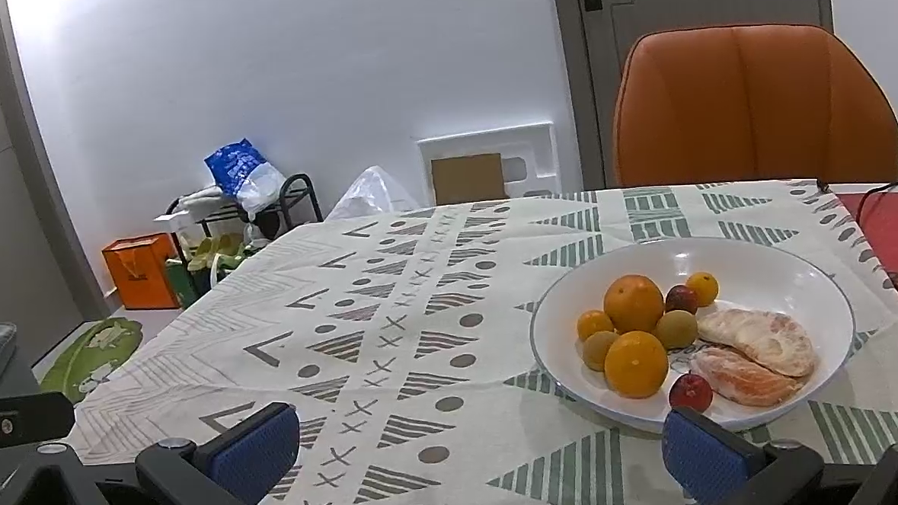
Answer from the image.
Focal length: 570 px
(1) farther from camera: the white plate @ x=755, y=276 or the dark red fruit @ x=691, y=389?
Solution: white plate
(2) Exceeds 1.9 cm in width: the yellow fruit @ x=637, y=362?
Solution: Yep
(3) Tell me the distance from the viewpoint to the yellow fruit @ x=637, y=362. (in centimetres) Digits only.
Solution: 31.5
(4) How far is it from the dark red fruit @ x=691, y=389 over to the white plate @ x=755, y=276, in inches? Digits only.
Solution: 5.2
